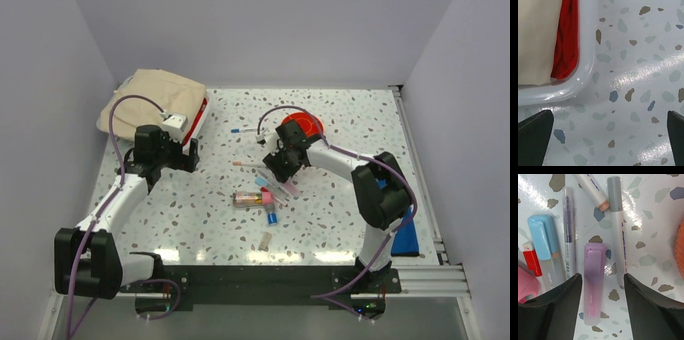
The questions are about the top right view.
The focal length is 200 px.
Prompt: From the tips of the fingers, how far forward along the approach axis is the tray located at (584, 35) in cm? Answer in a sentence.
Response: Counting only the direction the gripper points, the tray located at (584, 35) is ahead of the jaw tips by 6.7 centimeters.

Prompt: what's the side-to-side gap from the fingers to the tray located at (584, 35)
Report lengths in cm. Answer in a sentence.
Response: The side-to-side move that centers the gripper on the tray located at (584, 35) is 2.3 centimeters left.

